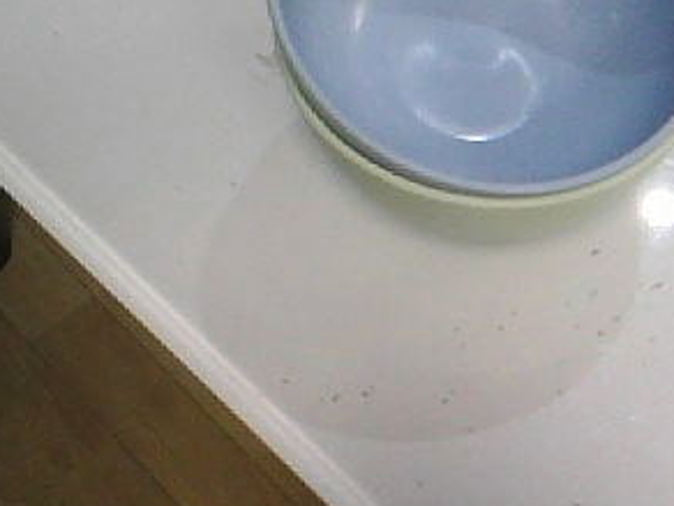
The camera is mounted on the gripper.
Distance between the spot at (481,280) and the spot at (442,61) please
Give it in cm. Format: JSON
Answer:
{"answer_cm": 7.6}
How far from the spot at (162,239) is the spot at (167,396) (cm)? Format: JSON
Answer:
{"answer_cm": 91.5}
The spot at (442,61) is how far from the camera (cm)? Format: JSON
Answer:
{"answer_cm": 38.3}
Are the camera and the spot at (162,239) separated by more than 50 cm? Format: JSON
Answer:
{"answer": false}
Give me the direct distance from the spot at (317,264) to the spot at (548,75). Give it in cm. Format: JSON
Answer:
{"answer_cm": 10.1}
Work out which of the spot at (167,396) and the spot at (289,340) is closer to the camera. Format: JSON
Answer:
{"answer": "spot at (289,340)"}
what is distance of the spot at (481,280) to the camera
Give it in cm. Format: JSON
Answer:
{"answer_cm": 36.6}
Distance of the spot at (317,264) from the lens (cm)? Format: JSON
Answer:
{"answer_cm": 37.2}
